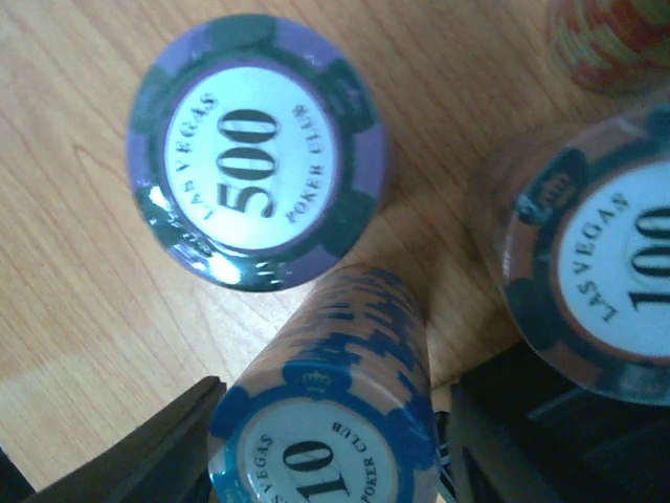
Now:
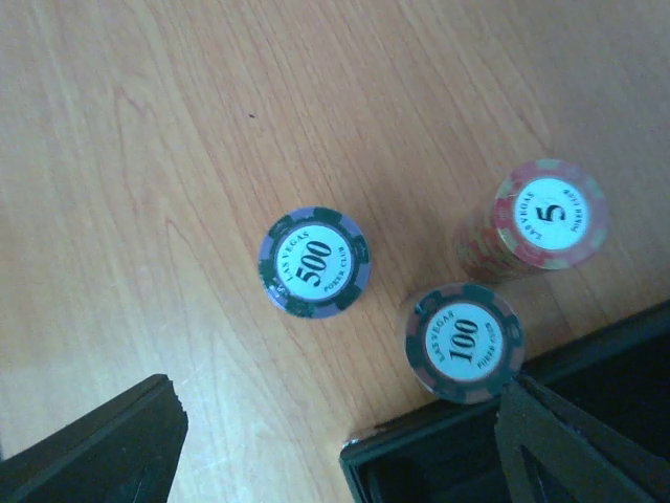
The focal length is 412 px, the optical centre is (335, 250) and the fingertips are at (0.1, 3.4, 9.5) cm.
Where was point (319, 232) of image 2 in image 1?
[238, 84]
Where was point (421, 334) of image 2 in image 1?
[546, 268]
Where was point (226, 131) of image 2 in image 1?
out of view
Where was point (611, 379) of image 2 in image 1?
out of view
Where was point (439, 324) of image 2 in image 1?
[592, 234]
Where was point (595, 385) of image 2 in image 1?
out of view
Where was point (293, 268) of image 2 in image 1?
[208, 190]
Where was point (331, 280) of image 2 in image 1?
[297, 194]
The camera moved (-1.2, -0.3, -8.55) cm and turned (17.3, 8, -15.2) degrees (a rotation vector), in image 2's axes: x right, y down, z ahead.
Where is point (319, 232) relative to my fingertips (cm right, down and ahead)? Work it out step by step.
In image 1: (238, 84)
Lens distortion: small
Corrected for the turn = (238, 84) rotated by (-17.3, -8, 15.2) degrees = (215, 186)
Disparity in x = 215 - 319 = -104 px
Pixels from centre = 215 - 335 = -120 px
Depth = (focal length * move right - pixels from centre * move ahead) / disparity = (412 * (-1.2) - (-120) * (-8.55)) / (-104) = (-494.4 - 1026) / (-104) = -1520.4 / (-104) = 14.6 cm
Right of the camera = (x - centre x) * depth / focal length = (319 - 335) * 14.6 / 412 = -0.6 cm
Down from the camera = (y - centre y) * depth / focal length = (232 - 250) * 14.6 / 412 = -0.6 cm
From the fingertips = (right, down, depth) - fingertips = (-0.6, -0.6, 14.6) - (0.1, 3.4, 9.5) = (-0.7, -4.0, 5.1) cm
If I closed now, would that point be between the fingertips? no
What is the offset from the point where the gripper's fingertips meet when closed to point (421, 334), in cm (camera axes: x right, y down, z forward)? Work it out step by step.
In image 1: (546, 268)
Lens distortion: small
Corrected for the turn = (546, 268) rotated by (-17.3, -8, 15.2) degrees = (463, 442)
Disparity in y = 442 - 334 = 108 px
Pixels from centre = 442 - 250 = 192 px
Depth = (focal length * move down - pixels from centre * move ahead) / disparity = (412 * (-0.3) - 192 * (-8.55)) / 108 = (-123.6 - (-1641.6)) / 108 = 1518 / 108 = 14.1 cm
Right of the camera = (x - centre x) * depth / focal length = (421 - 335) * 14.1 / 412 = 2.9 cm
Down from the camera = (y - centre y) * depth / focal length = (334 - 250) * 14.1 / 412 = 2.9 cm
From the fingertips = (right, down, depth) - fingertips = (2.9, 2.9, 14.1) - (0.1, 3.4, 9.5) = (2.8, -0.5, 4.6) cm
If I closed now, would that point be between the fingertips? no
